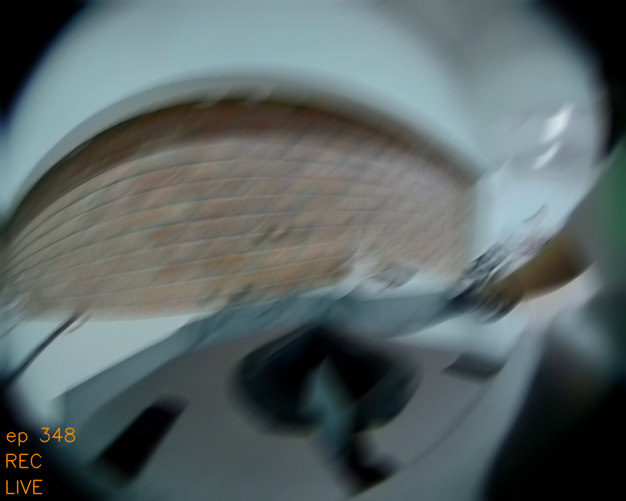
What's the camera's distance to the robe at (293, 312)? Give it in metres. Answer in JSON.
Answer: {"result_m": 0.391}
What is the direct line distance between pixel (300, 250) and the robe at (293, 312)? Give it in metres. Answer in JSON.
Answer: {"result_m": 0.207}
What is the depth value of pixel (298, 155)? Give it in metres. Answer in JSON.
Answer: {"result_m": 0.440}
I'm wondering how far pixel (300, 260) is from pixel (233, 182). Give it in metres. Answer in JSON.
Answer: {"result_m": 0.334}
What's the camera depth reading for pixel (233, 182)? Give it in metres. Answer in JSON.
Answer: {"result_m": 0.385}
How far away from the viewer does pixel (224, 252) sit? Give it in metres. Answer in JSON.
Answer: {"result_m": 0.413}
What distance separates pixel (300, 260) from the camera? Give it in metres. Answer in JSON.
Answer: {"result_m": 0.512}
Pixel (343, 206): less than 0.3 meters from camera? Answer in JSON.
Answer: {"result": false}
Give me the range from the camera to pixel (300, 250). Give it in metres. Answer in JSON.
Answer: {"result_m": 0.505}
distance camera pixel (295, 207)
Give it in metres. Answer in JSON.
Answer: {"result_m": 0.473}
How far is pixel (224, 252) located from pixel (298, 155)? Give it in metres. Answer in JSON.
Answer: {"result_m": 0.397}
